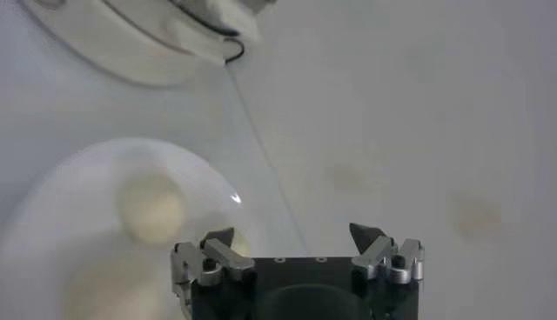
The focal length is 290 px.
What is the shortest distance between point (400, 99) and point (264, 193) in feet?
1.032

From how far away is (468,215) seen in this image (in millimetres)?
489

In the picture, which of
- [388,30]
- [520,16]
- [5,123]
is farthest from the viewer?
[388,30]

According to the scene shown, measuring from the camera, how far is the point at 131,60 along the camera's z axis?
1.168 feet

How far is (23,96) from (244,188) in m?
0.333

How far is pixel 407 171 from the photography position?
0.527 meters

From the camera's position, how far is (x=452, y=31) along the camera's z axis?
48.3cm

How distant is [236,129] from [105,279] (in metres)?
0.391

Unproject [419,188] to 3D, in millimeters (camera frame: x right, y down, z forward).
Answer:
(252, 42, 520)

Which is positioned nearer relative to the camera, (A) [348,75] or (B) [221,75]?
(A) [348,75]

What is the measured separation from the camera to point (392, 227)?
21.47 inches

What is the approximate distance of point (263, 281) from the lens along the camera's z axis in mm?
148

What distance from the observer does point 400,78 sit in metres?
0.523

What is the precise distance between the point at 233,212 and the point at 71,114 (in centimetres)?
24.5

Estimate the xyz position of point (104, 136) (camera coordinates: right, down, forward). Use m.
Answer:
(-0.215, -0.035, 0.348)

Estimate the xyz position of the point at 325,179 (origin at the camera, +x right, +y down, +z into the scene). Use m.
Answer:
(0.092, 0.030, 0.598)

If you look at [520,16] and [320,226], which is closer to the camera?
[520,16]

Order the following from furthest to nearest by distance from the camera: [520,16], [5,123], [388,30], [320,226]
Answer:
[320,226] > [388,30] > [520,16] > [5,123]

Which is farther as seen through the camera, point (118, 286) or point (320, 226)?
point (320, 226)

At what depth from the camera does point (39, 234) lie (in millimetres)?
236

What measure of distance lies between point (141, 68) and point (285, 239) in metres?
0.385

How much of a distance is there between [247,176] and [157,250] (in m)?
0.255

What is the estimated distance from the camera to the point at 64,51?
34.9 cm
